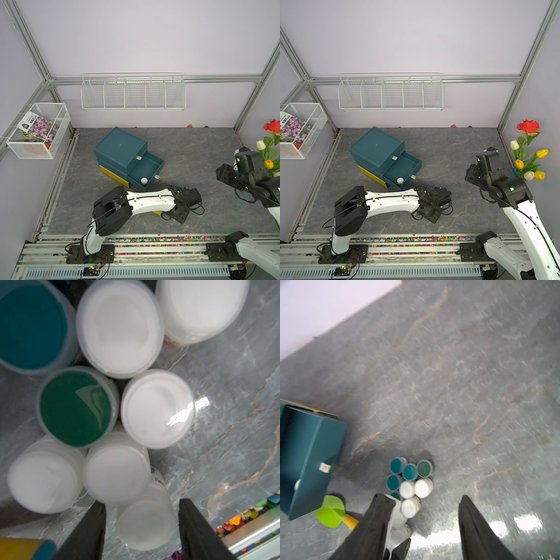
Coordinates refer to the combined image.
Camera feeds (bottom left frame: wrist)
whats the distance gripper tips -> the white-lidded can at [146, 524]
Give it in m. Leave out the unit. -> 0.013
